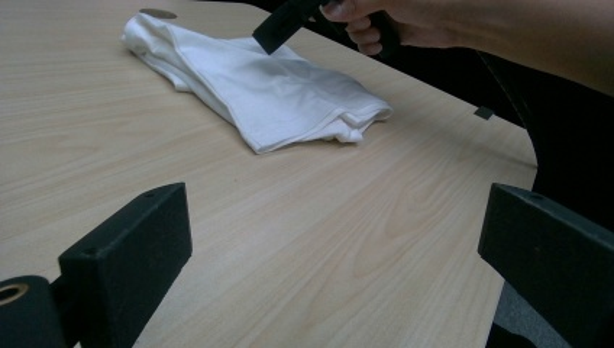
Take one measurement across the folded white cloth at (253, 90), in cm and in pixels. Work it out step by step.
Physical size: about 25.2 cm
Opposite edges: (123, 29), (360, 141)
Size in the image = sqrt((360 - 123)^2 + (141 - 29)^2) = 262 px
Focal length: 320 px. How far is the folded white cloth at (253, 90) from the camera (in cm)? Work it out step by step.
Depth = focal length * physical size / size in the image = 320 * 25.2 / 262 = 30.8 cm
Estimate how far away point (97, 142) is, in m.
0.204
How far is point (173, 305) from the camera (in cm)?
13.4
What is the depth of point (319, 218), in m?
0.198
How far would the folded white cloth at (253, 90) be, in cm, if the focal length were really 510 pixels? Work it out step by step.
Depth = focal length * physical size / size in the image = 510 * 25.2 / 262 = 49.1 cm
